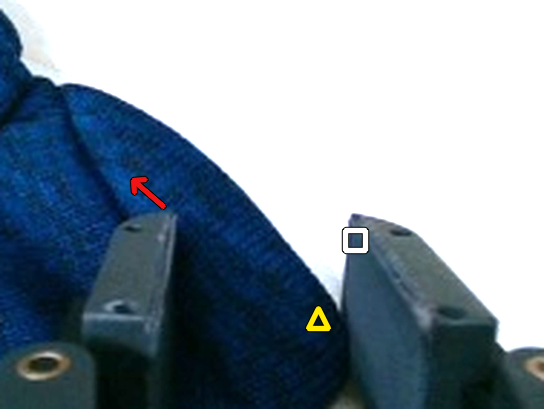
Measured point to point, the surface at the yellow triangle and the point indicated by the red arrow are 3.7 cm apart.
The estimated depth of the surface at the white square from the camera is 9.4 cm.
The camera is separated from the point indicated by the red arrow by 10.1 cm.
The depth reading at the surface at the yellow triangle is 9.4 cm.
